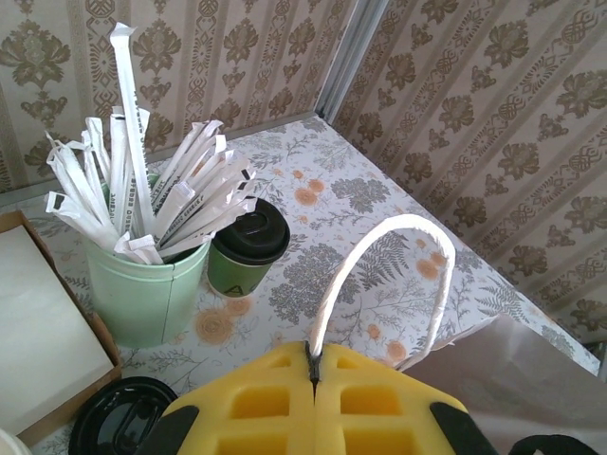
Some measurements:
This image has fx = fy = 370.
How far away does the takeout coffee at <247, 246> sit from the point where this was shot in millimeters? Digits only. Answer: 371
Please tell me the depth of the pale mint cup at <147, 284> as seen from the camera. Answer in millimeters. Digits only. Answer: 300
Find the distance between the loose black lid at <119, 412> and the camera. Answer in millimeters. Digits only. Answer: 326
Is the spot at <6, 238> farther from the camera than the spot at <548, 219>, or is it the other way around? Answer: spot at <548, 219>
Depth comparison between the spot at <145, 143> and the spot at <522, 255>: which is farther? Answer: spot at <522, 255>
Please tell me the depth of the spot at <389, 182> as seen from the camera. Answer in millimeters. Digits only. Answer: 750
Can you tell me which is farther away, the spot at <55, 391> or the spot at <471, 23>? Answer: spot at <471, 23>
